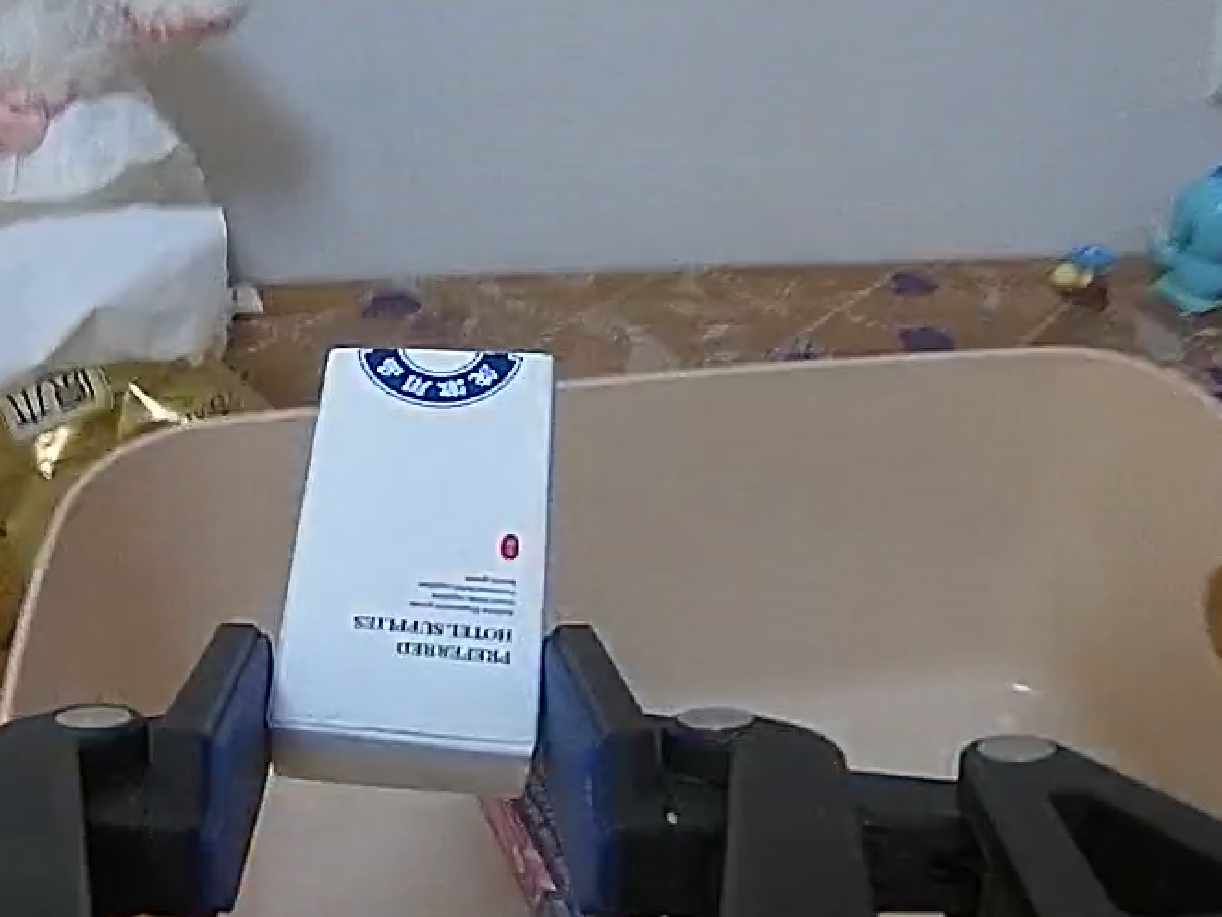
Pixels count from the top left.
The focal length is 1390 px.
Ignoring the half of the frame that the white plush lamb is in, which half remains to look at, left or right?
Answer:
right
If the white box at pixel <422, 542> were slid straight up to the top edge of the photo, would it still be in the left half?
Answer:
yes
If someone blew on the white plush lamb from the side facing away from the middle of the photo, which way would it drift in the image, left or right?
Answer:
right
